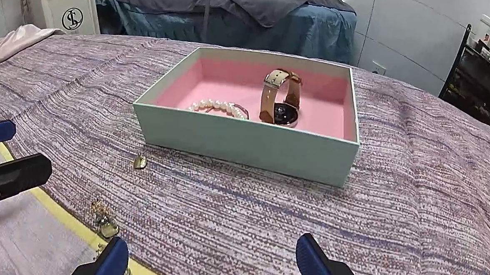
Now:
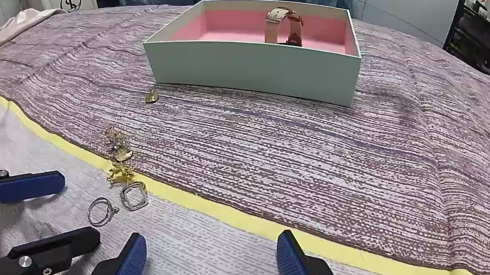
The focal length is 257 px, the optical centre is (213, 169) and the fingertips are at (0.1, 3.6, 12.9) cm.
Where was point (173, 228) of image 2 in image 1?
out of view
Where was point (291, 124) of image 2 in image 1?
[279, 211]
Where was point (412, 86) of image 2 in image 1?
[408, 157]
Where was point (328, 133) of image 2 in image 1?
[315, 221]
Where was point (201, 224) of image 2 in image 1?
out of view
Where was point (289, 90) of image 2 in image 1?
[281, 168]
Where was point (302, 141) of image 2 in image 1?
[288, 231]
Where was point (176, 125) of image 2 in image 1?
[163, 202]
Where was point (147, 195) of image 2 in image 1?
out of view
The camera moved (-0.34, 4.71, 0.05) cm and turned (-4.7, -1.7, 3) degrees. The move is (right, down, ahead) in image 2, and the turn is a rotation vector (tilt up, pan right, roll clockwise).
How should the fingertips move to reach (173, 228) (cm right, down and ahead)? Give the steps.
In image 1: out of view, so can't triangulate
Estimated depth: about 14.0 cm
Right of the camera: about -2.2 cm
Down from the camera: about 3.4 cm
Offset = (right, down, depth) - fingertips = (-2.2, 3.4, 14.0) - (0.1, 3.6, 12.9) = (-2.3, -0.2, 1.1) cm
Would closing now pinch that exact spot? maybe
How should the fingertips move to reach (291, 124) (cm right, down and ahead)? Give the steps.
In image 1: (279, 211)
Lens distortion: small
Corrected for the turn = (279, 211) rotated by (4.7, 1.7, -3) degrees = (288, 186)
Disparity in y = 186 - 124 = 62 px
Pixels from centre = 186 - 169 = 17 px
Depth = (focal length * move down - pixels from centre * move ahead) / disparity = (257 * 4.71 - 17 * 0.05) / 62 = (1210.47 - 0.85) / 62 = 1209.62 / 62 = 19.5 cm
Right of the camera: about 6.3 cm
Down from the camera: about -3.5 cm
Offset = (right, down, depth) - fingertips = (6.3, -3.5, 19.5) - (0.1, 3.6, 12.9) = (6.2, -7.1, 6.6) cm
Would closing now pinch that exact spot? no
